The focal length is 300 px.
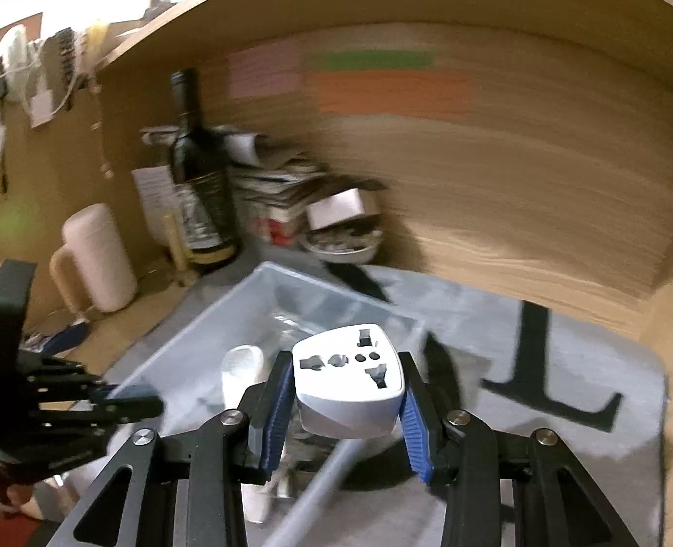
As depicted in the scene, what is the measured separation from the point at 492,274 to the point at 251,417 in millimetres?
397

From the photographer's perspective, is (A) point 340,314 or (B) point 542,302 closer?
(A) point 340,314

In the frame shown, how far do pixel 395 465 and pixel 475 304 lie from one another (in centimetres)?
21.7

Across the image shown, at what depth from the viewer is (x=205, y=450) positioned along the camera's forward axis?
2.38 inches

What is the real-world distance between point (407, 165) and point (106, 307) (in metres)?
0.480

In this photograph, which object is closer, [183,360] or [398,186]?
[183,360]

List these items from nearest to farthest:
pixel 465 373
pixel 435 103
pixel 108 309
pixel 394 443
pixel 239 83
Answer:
pixel 394 443, pixel 465 373, pixel 435 103, pixel 108 309, pixel 239 83

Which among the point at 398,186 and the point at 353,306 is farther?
the point at 398,186

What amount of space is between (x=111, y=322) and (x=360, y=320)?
365mm

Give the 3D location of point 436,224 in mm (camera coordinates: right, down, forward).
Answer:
(138, -69, 397)

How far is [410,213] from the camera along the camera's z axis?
0.409 meters

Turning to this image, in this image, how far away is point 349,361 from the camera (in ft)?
0.343

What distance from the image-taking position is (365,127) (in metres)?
0.375

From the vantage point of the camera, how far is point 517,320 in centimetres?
30.6

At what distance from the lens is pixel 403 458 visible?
0.199m

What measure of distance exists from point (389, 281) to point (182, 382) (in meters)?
0.264

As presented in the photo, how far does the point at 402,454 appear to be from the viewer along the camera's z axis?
20.2cm

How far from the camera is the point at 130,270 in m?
0.384

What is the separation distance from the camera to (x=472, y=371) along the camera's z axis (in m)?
0.261

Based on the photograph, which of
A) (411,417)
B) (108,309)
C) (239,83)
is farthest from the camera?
(239,83)

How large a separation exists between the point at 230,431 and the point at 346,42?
1.410ft

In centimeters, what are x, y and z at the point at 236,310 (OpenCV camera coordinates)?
(-9.4, 3.4, 26.9)

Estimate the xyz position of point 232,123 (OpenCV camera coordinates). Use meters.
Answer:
(-0.186, -0.271, 0.469)
